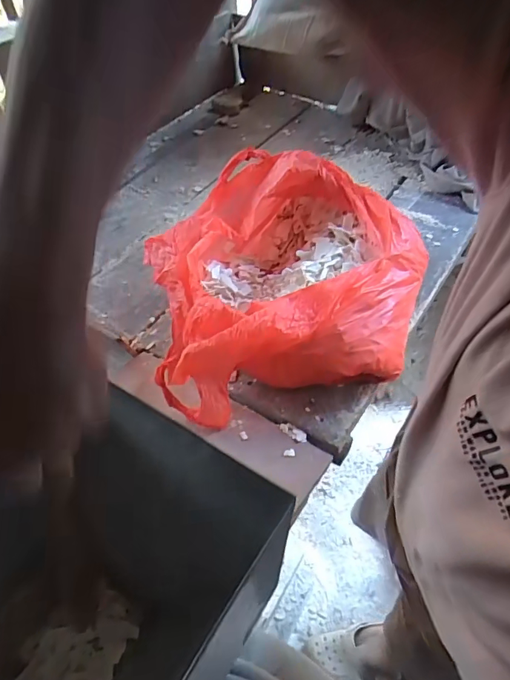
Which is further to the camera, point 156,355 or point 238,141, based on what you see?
point 238,141

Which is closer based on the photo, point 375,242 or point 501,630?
point 501,630

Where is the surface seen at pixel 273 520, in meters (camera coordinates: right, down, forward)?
(0.011, 0.112, 0.286)

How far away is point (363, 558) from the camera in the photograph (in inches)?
48.83

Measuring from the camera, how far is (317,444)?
22.00 inches

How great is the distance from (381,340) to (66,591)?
424 mm

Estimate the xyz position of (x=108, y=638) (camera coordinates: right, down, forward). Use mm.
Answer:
(-134, 272, 421)

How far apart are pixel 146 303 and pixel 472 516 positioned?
0.576 meters

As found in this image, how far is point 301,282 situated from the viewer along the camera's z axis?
61.2cm

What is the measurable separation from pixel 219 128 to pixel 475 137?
3.062 ft

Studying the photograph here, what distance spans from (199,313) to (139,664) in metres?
0.337

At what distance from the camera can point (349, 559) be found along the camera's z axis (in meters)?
1.239

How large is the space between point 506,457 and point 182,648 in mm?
275

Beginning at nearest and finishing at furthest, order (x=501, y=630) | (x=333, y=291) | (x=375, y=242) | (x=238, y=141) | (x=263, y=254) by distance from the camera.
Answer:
(x=501, y=630)
(x=333, y=291)
(x=375, y=242)
(x=263, y=254)
(x=238, y=141)

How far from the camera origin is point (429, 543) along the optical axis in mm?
356

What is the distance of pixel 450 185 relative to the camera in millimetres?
831

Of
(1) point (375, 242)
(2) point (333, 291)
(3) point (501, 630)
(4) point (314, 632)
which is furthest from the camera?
(4) point (314, 632)

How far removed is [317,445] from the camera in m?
0.559

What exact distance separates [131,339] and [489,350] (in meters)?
0.540

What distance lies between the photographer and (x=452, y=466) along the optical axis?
11.23 inches

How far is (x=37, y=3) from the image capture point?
13.1 centimetres

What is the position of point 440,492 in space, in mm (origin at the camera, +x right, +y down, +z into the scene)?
(125, 103, 312)
